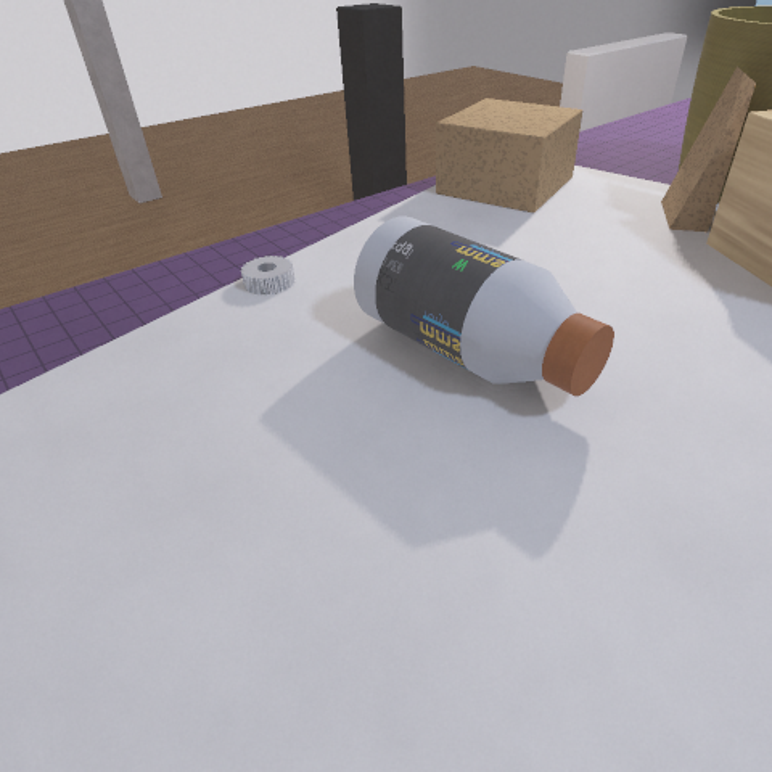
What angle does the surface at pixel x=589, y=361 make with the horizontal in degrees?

~90°.

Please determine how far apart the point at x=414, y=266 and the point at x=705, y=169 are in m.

~0.223 m.

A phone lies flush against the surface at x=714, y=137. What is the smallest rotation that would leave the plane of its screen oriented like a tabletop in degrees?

~76°.

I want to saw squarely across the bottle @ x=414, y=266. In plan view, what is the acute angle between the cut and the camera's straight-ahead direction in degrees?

~47°.

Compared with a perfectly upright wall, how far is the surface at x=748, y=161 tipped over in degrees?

~0°.

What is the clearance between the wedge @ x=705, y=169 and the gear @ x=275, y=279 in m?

~0.245 m.

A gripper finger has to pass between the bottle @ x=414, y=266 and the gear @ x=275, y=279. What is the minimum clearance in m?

~0.063 m.

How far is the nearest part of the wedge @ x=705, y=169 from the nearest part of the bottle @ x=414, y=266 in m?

~0.173 m.

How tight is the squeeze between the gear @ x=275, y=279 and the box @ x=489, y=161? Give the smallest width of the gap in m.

~0.153 m.

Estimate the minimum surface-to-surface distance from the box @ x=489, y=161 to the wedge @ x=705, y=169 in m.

~0.072 m.

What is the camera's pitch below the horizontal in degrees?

~39°.

